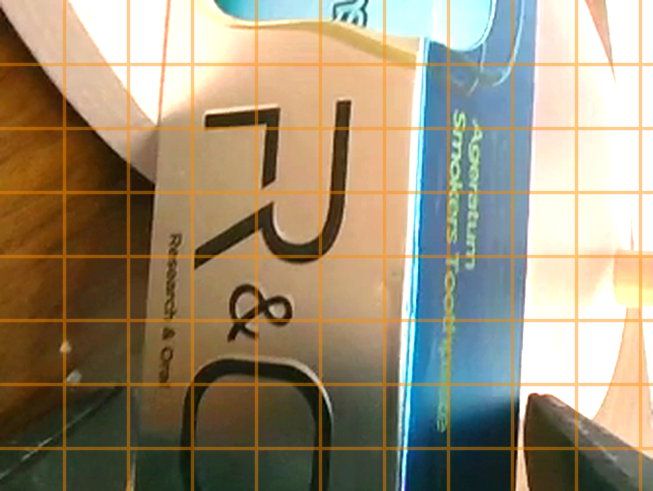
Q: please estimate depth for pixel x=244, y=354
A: about 108 mm
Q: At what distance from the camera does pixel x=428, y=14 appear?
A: about 103 mm
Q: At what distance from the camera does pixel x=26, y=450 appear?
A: about 106 mm
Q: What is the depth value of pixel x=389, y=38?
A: about 104 mm
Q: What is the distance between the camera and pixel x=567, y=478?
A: about 113 mm
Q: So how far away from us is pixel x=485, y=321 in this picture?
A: about 116 mm
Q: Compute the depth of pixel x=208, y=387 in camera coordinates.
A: about 110 mm
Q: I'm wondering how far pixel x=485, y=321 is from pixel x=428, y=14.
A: about 46 mm
